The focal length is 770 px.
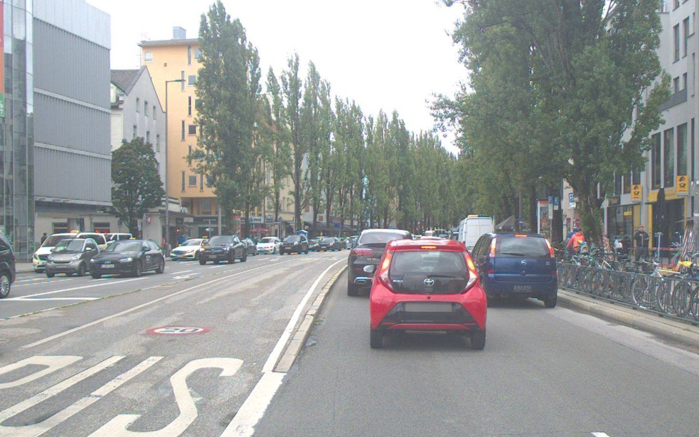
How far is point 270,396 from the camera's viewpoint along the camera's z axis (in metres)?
7.39

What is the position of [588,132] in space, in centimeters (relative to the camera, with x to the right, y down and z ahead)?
(1105, -382, 3505)

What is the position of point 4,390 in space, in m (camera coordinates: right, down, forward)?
(-3.34, 1.59, 7.64)

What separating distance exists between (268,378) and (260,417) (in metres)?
1.66

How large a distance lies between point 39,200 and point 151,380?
186ft

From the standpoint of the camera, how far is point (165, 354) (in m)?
9.80

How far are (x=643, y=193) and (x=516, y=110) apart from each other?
19311 mm

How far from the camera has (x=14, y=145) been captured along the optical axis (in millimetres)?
49855

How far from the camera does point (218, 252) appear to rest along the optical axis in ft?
143

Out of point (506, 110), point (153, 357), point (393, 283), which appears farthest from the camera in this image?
point (506, 110)

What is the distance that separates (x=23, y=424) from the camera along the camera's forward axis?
644 centimetres

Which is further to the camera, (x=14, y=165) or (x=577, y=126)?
(x=14, y=165)

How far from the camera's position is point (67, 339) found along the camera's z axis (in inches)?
438

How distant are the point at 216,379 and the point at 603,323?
8115 mm

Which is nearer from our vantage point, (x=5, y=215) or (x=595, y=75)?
(x=595, y=75)

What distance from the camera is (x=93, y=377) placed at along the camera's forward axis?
8.32 m

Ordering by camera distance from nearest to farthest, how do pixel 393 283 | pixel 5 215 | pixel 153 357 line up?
pixel 153 357 < pixel 393 283 < pixel 5 215

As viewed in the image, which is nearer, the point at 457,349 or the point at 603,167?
the point at 457,349

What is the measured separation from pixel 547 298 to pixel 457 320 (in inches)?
272

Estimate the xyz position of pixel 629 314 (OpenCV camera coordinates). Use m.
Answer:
(5.22, 1.72, 14.05)

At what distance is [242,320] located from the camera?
13.4 m

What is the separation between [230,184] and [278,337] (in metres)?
70.6

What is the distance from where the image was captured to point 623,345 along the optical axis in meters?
10.7
